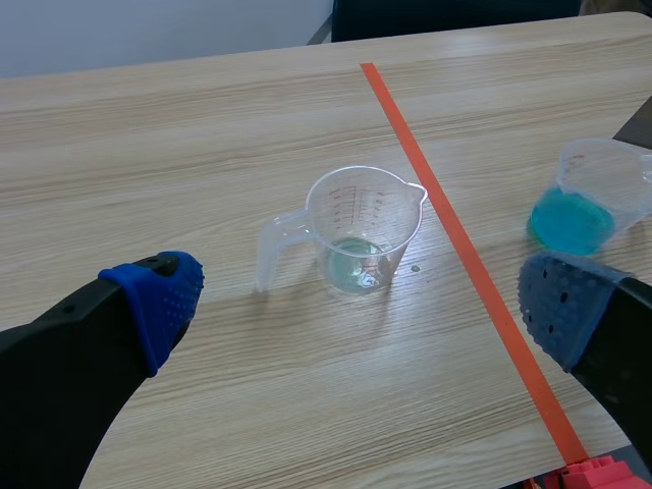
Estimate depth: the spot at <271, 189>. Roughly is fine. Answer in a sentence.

The range from the camera to the spot at <271, 189> is 44 cm.

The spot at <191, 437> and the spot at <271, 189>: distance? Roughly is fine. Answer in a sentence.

The spot at <271, 189> lies at a distance from the spot at <191, 437> of about 25 cm.

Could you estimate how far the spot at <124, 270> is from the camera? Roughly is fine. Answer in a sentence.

The distance from the camera to the spot at <124, 270> is 9 cm.

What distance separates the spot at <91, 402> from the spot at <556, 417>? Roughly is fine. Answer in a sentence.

The actual distance between the spot at <91, 402> and the spot at <556, 417> is close to 35 cm.

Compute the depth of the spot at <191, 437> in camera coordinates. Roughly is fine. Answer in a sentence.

In camera coordinates, the spot at <191, 437> has a depth of 30 cm.

